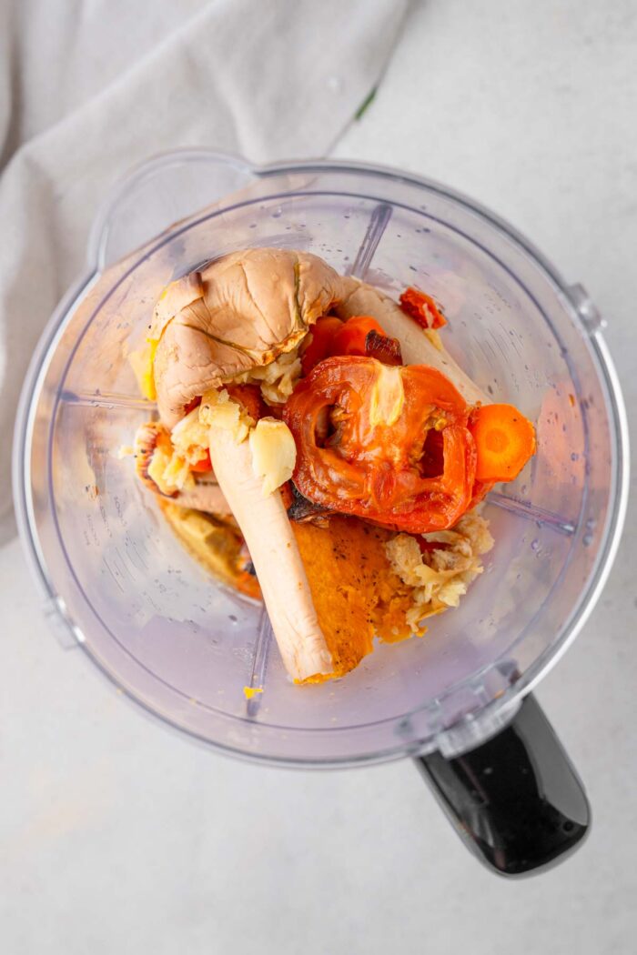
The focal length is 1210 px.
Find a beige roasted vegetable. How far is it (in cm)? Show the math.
Position in the image: (235, 319)
Edges: (155, 375), (323, 262)
Span in the image = sqrt((323 - 155)^2 + (375 - 262)^2) = 202 px
Real span ≈ 5.7 cm
Distance = focal length * real span / span in the image = 1210 * 5.7 / 202 = 34.1 cm
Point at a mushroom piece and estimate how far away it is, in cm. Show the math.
Position in the image: (272, 557)
Edges: (218, 427), (316, 675)
Span in the image = sqrt((316 - 218)^2 + (675 - 427)^2) = 267 px
Real span ≈ 7.9 cm
Distance = focal length * real span / span in the image = 1210 * 7.9 / 267 = 35.8 cm
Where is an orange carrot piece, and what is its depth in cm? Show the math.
Position in the image: (501, 441)
Edges: (500, 405), (502, 479)
Span in the image = sqrt((502 - 500)^2 + (479 - 405)^2) = 74 px
Real span ≈ 2.2 cm
Distance = focal length * real span / span in the image = 1210 * 2.2 / 74 = 36.0 cm
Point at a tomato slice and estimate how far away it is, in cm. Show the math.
Position in the image: (383, 442)
Edges: (295, 390), (470, 496)
Span in the image = sqrt((470 - 295)^2 + (496 - 390)^2) = 205 px
Real span ≈ 6.1 cm
Distance = focal length * real span / span in the image = 1210 * 6.1 / 205 = 36.0 cm
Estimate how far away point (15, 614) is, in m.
0.475
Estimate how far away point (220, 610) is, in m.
0.412
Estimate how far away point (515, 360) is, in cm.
38.9
